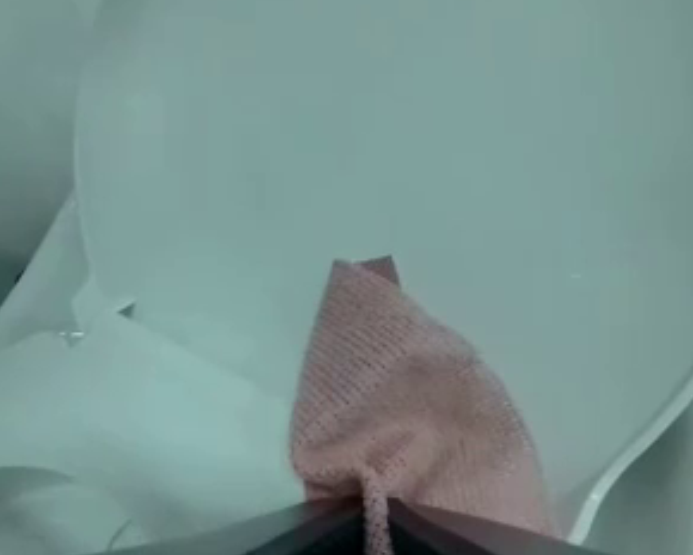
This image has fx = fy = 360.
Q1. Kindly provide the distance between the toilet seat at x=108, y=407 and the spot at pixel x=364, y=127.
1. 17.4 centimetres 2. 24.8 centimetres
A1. 1

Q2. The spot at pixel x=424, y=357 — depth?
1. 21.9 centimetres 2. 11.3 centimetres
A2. 2

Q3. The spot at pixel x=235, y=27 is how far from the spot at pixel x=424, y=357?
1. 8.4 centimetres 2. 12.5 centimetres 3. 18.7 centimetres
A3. 3

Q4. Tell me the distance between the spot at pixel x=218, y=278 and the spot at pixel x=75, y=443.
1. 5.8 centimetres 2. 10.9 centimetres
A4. 2

